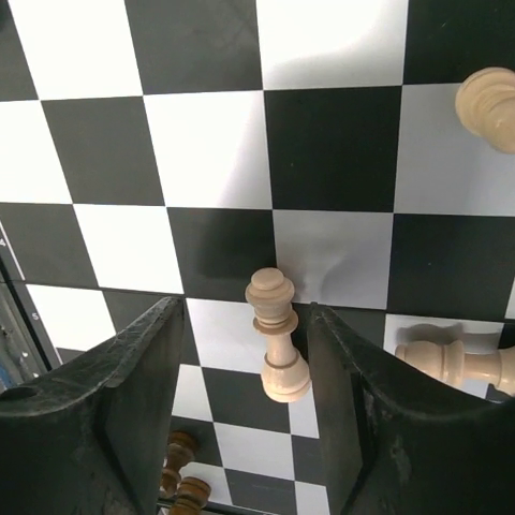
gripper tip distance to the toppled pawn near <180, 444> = 10.1 centimeters
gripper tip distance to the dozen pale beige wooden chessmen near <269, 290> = 1.1 centimeters
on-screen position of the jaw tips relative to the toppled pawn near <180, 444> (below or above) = above
